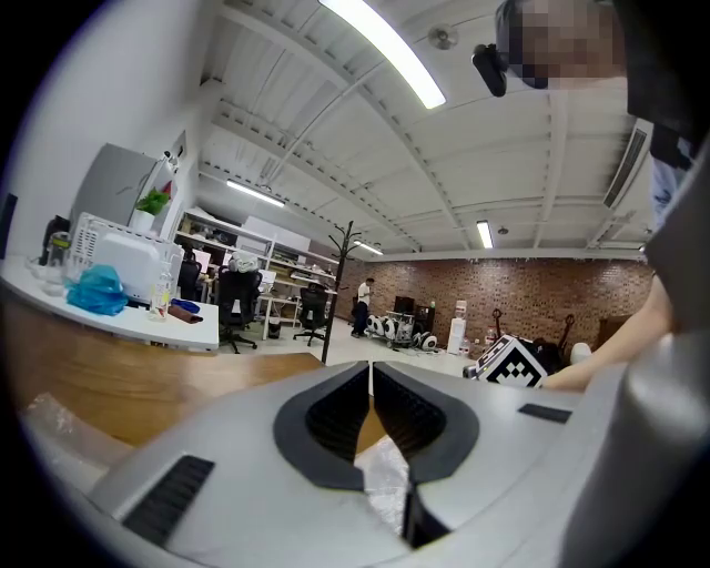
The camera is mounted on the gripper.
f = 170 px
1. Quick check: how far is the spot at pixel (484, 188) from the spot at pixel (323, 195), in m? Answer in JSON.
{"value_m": 2.83}
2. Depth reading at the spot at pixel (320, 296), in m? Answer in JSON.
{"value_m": 2.64}
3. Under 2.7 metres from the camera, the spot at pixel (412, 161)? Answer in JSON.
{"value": true}
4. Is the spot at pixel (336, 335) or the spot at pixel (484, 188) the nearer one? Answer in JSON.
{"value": "spot at pixel (484, 188)"}
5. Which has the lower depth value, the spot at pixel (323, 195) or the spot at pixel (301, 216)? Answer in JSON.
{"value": "spot at pixel (323, 195)"}
